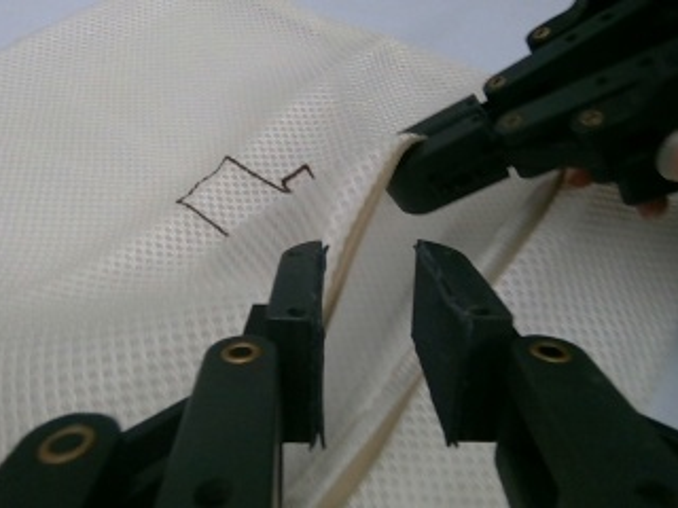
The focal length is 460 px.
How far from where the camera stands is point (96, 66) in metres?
0.263

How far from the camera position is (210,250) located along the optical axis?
0.625 ft

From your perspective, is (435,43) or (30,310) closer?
(30,310)

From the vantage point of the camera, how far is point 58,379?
140 mm

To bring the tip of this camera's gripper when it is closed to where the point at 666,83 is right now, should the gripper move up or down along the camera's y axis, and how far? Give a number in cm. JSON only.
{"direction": "up", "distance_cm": 4.9}

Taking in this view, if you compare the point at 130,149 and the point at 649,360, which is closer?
the point at 649,360

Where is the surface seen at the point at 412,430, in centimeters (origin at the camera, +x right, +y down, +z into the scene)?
(2.3, 5.6, 14.5)

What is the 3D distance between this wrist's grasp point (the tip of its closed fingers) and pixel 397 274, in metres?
0.073

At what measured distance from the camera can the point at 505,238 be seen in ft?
0.595

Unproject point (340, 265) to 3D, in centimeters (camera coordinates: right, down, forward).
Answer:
(0.0, 0.3, 12.7)

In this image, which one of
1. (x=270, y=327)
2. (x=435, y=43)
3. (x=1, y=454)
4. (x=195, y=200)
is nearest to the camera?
(x=270, y=327)

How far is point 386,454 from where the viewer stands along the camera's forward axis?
0.142 meters

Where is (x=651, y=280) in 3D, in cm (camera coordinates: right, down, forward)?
(11.6, 1.0, 17.4)

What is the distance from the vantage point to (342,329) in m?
0.168

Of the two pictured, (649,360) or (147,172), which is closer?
(649,360)

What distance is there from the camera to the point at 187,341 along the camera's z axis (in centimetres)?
15.0

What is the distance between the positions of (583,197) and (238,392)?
0.558 ft

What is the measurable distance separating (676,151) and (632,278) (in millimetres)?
67

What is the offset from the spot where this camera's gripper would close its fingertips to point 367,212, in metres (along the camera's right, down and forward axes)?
(0.003, -0.020, 0.023)

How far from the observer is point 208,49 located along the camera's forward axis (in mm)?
281

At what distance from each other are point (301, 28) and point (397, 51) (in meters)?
0.066

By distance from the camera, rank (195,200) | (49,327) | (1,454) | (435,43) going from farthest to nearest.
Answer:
(435,43)
(195,200)
(49,327)
(1,454)

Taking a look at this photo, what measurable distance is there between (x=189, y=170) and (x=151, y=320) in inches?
3.48

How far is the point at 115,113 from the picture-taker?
24.2cm

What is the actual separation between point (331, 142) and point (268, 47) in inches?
3.89

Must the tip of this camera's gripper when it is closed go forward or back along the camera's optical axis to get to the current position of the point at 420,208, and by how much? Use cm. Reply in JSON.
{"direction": "forward", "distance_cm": 4.6}

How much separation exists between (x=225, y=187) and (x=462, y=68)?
16.7 centimetres
